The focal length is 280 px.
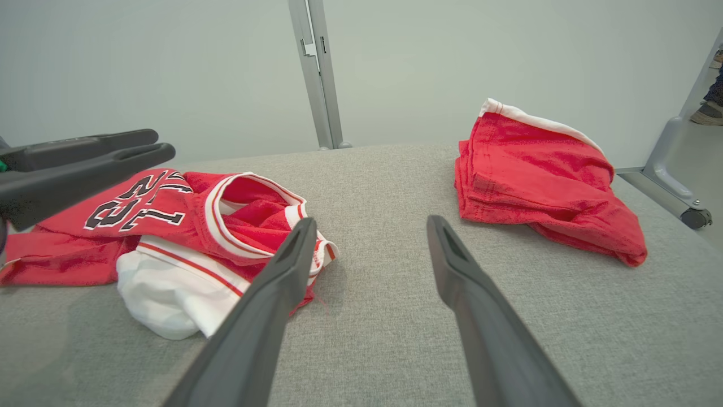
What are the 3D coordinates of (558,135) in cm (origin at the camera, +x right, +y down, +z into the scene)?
(21.6, -7.3, 29.9)

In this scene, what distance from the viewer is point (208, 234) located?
211 mm

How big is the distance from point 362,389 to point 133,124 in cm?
88.4

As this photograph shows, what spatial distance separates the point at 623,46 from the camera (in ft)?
2.021

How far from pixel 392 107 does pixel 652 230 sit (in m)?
0.567

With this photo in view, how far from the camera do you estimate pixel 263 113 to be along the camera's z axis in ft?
2.321

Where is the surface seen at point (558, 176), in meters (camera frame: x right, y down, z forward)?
(0.190, -0.025, 0.264)

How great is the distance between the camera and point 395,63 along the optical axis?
0.648 metres

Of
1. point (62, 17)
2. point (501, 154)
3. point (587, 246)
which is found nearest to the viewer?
point (587, 246)

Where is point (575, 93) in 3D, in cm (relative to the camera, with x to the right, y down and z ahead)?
(54.2, -27.5, 68.3)

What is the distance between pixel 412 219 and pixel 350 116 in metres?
0.514

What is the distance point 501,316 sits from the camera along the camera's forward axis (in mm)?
66

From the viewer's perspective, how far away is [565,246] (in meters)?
0.235

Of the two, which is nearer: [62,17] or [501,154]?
[501,154]

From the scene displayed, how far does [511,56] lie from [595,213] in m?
0.574

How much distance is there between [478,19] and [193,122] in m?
0.733

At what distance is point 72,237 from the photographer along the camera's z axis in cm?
28.4

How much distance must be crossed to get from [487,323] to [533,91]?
2.613 ft

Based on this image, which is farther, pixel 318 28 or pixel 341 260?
pixel 318 28

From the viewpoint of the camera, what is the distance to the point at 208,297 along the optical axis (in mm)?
197

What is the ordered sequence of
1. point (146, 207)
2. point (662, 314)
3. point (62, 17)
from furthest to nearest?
point (62, 17) → point (146, 207) → point (662, 314)

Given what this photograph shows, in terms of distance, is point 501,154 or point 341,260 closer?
point 341,260

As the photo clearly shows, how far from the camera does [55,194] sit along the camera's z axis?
125 mm
